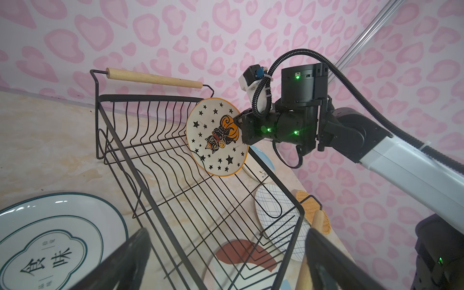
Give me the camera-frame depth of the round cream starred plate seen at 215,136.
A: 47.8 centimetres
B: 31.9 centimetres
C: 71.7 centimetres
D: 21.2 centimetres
A
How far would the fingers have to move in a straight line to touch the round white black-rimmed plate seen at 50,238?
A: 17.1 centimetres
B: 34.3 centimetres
B
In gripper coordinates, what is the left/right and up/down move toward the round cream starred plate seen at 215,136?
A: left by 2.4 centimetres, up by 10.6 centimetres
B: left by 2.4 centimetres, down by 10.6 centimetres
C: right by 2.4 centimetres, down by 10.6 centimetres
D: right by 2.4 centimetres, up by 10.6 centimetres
B
